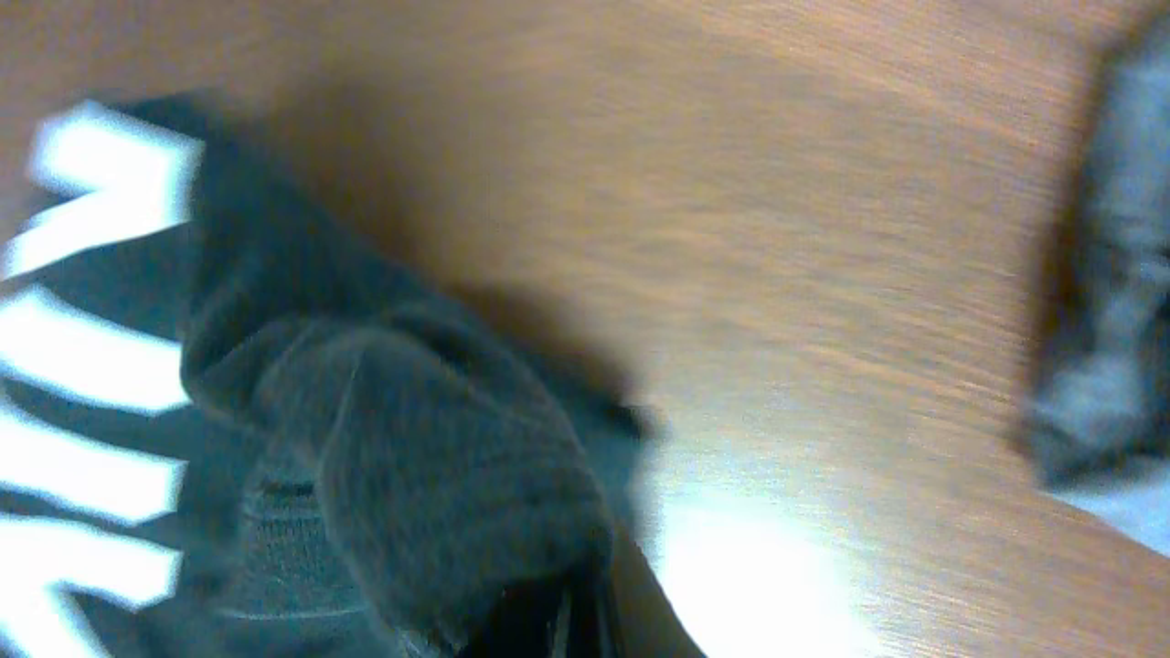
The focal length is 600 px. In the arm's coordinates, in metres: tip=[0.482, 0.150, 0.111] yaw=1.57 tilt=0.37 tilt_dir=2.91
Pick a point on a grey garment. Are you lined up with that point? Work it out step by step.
Grey garment: pixel (1103, 395)
Where the gripper would land: (552, 401)
Gap right in the picture ~ 0.191 m
Gap up in the picture ~ 0.004 m
Picture right, in the arm's axes = (cos(yaw), sin(yaw)) = (cos(1.57), sin(1.57)) = (0.001, 1.000)
Picture up, in the arm's axes = (-sin(yaw), cos(yaw)) = (-1.000, 0.001)
Move = gap right * picture right + gap up * picture up = 0.191 * (0.001, 1.000) + 0.004 * (-1.000, 0.001) = (-0.004, 0.191) m
New position = tip + move = (0.482, 0.150) + (-0.004, 0.191) = (0.478, 0.341) m
Distance to move = sqrt((-0.004)**2 + 0.191**2) = 0.191 m
Lined up (within 0.02 m)? 0.191 >= 0.02, so no
